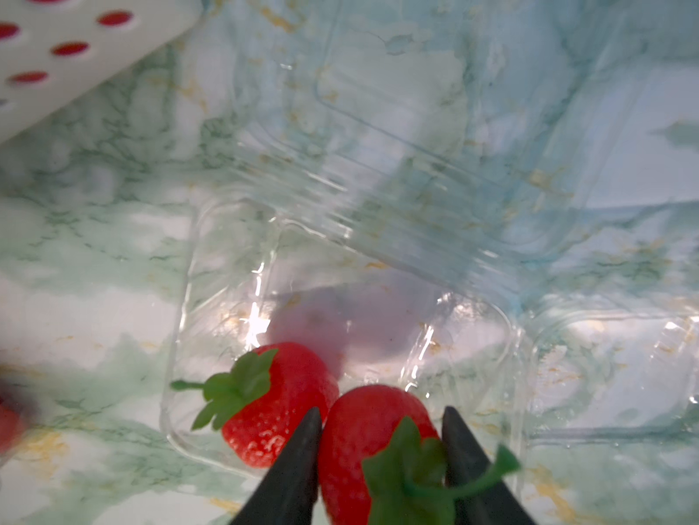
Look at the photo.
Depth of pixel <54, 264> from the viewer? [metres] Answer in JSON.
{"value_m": 0.126}
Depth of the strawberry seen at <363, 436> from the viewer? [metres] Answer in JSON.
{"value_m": 0.078}
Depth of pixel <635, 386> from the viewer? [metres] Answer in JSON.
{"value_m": 0.121}
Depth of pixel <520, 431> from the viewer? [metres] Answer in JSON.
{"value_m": 0.134}
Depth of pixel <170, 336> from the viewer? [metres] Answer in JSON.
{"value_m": 0.133}
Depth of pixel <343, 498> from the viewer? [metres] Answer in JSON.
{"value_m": 0.074}
